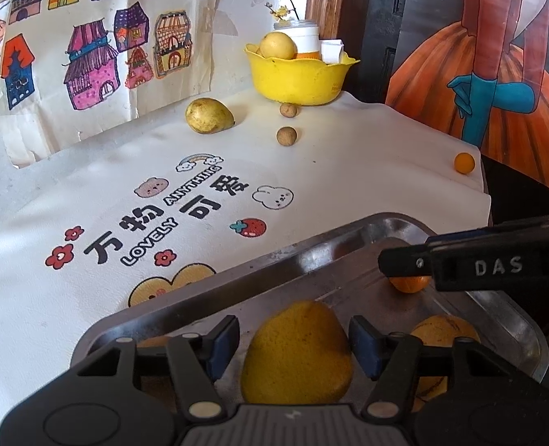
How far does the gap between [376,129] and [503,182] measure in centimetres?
55.7

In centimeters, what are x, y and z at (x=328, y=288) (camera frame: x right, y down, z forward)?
(3.9, 4.8, 21.6)

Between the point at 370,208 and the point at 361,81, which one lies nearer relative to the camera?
the point at 370,208

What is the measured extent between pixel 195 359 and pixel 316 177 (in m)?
0.29

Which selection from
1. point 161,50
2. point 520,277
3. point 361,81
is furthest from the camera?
point 361,81

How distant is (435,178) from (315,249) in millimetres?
242

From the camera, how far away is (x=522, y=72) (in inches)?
20.43

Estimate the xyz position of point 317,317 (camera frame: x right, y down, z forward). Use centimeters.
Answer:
(1.9, 4.3, 13.3)

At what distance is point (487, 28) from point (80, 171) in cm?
91.8

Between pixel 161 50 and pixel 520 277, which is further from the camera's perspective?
pixel 161 50

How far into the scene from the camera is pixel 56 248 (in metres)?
0.23

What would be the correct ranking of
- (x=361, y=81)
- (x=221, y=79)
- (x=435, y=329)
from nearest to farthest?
1. (x=435, y=329)
2. (x=221, y=79)
3. (x=361, y=81)

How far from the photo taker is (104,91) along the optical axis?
323 mm

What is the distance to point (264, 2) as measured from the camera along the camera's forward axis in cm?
51.1

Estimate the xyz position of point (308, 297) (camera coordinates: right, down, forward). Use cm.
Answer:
(2.3, 5.3, 20.8)

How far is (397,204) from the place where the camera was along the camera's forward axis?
1.032ft

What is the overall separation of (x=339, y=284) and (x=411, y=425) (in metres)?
0.17

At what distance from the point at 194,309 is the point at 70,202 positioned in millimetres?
217

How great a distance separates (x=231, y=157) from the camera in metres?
0.37

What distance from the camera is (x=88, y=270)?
218 millimetres

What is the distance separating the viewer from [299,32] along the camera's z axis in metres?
0.45

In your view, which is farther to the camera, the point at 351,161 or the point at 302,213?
the point at 351,161

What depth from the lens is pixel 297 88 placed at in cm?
48.9
